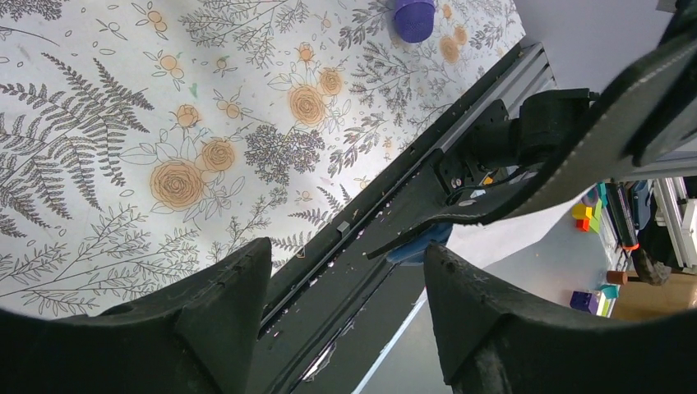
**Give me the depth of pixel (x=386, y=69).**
16.7 in.

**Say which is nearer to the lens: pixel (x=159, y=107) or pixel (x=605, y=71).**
Pixel (x=159, y=107).

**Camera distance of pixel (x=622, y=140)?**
4.1 in.

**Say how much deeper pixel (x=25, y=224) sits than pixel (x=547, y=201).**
4.8 in.

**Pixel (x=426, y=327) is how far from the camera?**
17.1 in.

